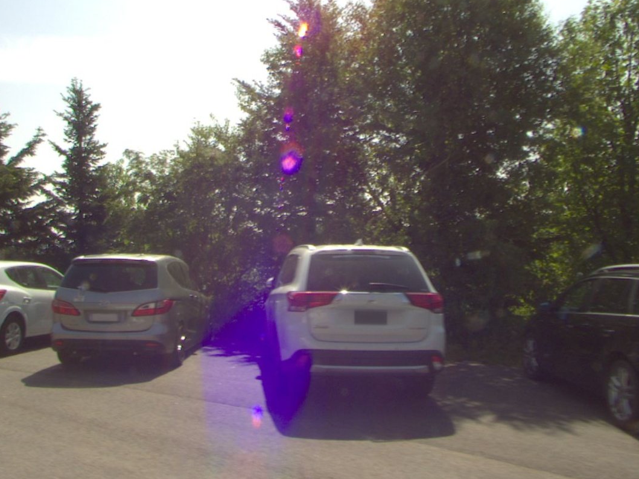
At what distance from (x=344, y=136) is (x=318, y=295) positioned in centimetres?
1042

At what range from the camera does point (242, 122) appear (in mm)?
16329

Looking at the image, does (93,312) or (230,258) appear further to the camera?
(230,258)

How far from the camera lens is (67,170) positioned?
2340 centimetres

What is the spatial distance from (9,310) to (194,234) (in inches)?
267

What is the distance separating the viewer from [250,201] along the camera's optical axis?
16716 millimetres

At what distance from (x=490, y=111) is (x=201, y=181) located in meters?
6.80

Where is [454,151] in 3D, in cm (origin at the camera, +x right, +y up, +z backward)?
(282, 180, -1286)

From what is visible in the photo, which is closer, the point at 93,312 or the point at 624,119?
the point at 93,312

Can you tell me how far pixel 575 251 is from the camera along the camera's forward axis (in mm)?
13537

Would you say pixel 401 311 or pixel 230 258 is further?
pixel 230 258

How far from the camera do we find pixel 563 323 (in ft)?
23.3

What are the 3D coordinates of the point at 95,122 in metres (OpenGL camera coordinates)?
(-9.15, 4.59, -23.49)

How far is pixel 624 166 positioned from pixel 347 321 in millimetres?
10895

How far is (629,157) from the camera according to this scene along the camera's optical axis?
45.8 feet

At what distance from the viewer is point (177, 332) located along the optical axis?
27.0 feet

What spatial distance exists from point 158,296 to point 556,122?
932 centimetres

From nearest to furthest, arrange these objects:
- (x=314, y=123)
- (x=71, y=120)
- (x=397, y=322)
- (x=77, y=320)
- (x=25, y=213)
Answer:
(x=397, y=322)
(x=77, y=320)
(x=314, y=123)
(x=25, y=213)
(x=71, y=120)

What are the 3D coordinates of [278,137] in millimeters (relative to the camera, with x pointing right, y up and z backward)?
(-1049, 2423, -14697)

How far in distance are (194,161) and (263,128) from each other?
6.33ft

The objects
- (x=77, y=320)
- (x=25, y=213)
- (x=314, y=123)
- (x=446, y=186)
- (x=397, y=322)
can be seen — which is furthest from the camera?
(x=25, y=213)

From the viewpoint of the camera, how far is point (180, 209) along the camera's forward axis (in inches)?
589

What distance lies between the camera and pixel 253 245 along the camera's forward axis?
1446 cm
